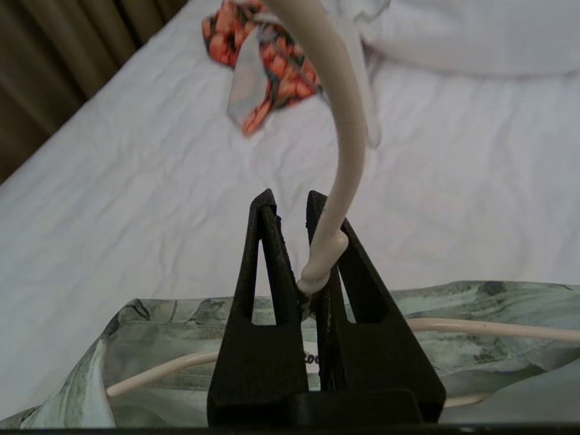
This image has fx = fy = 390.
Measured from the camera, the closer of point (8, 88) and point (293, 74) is point (293, 74).
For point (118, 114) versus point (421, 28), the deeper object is point (118, 114).
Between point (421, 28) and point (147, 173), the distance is 56.2 cm.
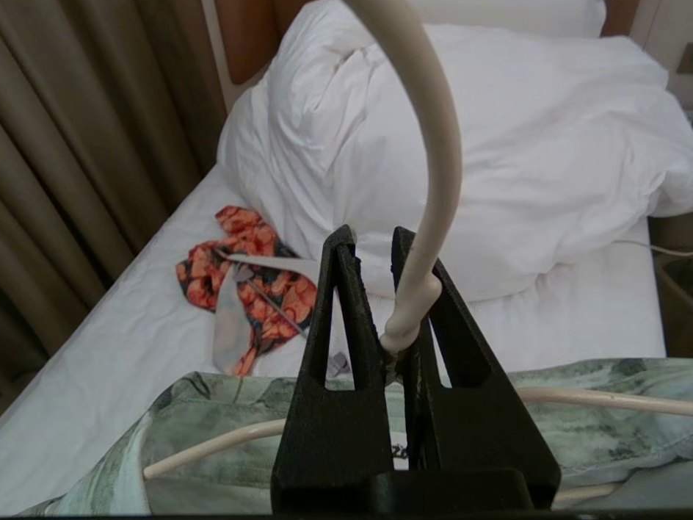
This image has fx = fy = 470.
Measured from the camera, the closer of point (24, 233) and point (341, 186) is point (341, 186).
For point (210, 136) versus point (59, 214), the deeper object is point (210, 136).
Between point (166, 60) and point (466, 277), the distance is 165.3 cm.
